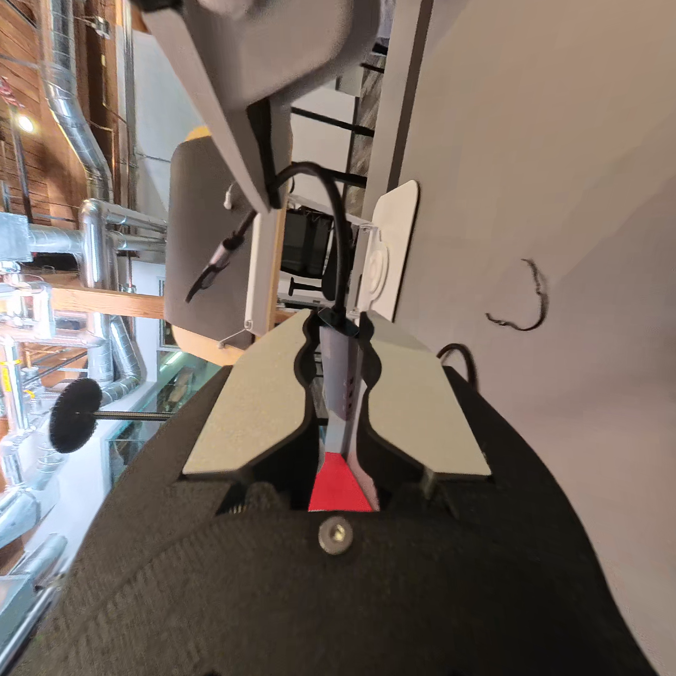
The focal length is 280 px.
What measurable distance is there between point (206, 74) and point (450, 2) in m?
0.379

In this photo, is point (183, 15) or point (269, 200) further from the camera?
point (269, 200)

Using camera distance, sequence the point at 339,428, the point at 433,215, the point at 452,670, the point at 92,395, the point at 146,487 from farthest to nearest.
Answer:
1. the point at 92,395
2. the point at 339,428
3. the point at 433,215
4. the point at 146,487
5. the point at 452,670

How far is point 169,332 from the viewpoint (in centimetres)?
449.7

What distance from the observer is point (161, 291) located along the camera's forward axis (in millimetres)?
3711

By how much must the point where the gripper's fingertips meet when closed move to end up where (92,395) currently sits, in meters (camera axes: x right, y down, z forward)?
(-1.443, 0.351, 1.526)

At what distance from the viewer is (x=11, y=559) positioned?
9.556 ft

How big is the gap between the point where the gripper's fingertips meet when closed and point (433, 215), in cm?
21.4

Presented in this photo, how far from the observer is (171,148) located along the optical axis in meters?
3.817

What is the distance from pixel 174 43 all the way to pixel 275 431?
115 millimetres

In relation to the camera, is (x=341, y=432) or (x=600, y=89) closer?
(x=600, y=89)

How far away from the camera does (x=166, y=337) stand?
4262 millimetres

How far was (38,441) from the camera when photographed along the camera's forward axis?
2.467 meters

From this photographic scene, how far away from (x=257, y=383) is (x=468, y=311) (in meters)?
0.191

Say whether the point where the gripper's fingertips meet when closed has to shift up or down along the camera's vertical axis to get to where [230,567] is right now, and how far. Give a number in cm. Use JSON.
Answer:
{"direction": "down", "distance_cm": 4.7}

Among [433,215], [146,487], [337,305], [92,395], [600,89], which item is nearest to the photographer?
[146,487]

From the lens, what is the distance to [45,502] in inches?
104.43

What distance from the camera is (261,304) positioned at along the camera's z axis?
1.149ft

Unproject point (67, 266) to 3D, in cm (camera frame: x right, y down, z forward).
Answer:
(-274.8, -72.3, 287.7)

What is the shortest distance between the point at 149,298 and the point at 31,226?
869 millimetres

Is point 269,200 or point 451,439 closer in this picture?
point 451,439

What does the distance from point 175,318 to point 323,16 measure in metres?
0.493

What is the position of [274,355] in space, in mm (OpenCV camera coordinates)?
(-22, 6, 97)

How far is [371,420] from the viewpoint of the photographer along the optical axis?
2.91 inches

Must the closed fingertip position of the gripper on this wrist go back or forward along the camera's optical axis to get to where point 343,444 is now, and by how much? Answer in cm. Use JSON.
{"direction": "forward", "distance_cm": 39.8}

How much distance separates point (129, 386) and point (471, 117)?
158.25 inches

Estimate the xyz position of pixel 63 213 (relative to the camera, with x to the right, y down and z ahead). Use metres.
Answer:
(-3.071, -1.398, 3.178)
